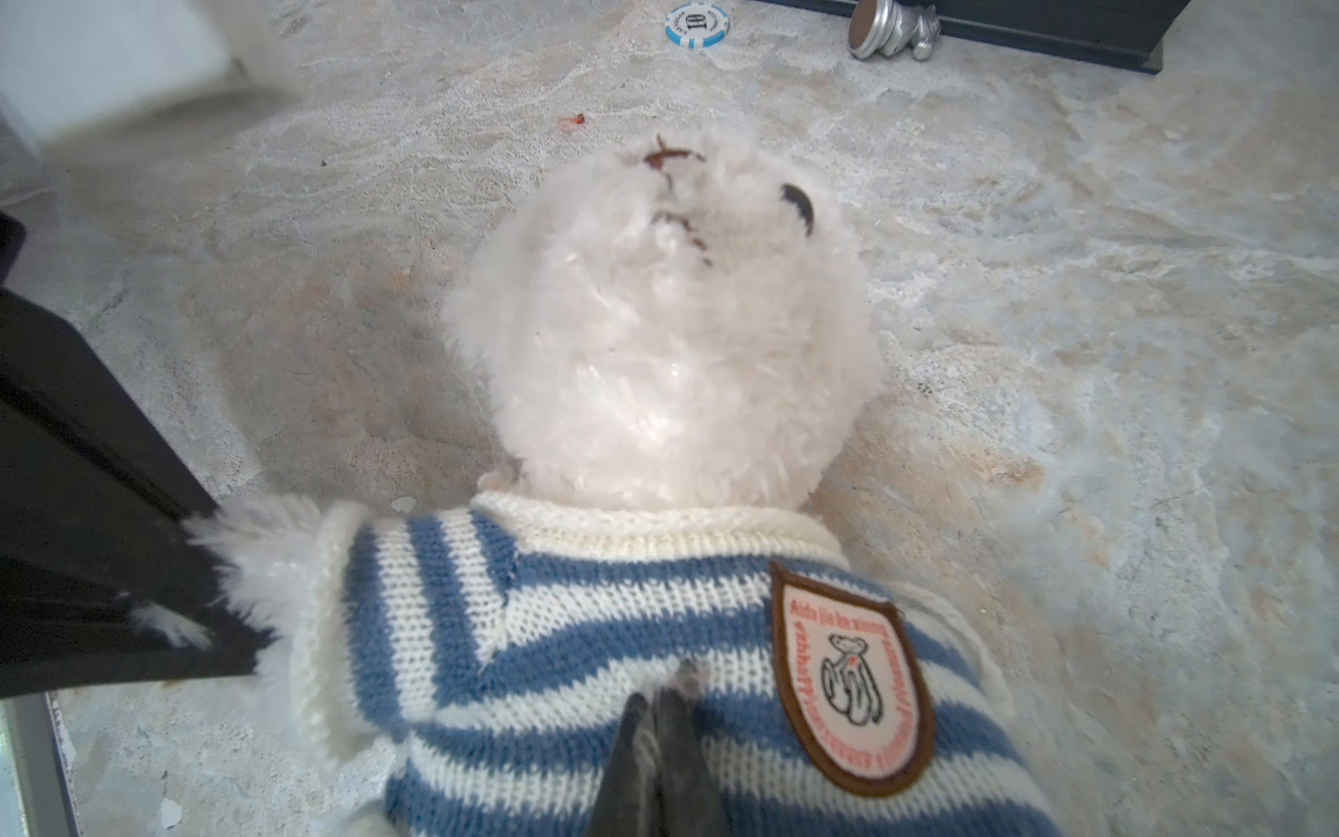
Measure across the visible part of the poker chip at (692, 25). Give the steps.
True span ≈ 3.9 cm
Edges: (665, 25), (728, 25)
Apparent span = 728 - 665 = 63 px
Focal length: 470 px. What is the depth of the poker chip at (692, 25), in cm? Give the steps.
Distance from the camera = focal length · true span / apparent span = 470 · 3.9 / 63 = 29.1 cm
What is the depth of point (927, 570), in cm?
16.8
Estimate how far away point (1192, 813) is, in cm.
13.9
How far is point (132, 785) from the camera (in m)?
0.155
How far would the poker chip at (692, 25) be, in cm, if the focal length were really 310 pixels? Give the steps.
Distance from the camera = focal length · true span / apparent span = 310 · 3.9 / 63 = 19.2 cm
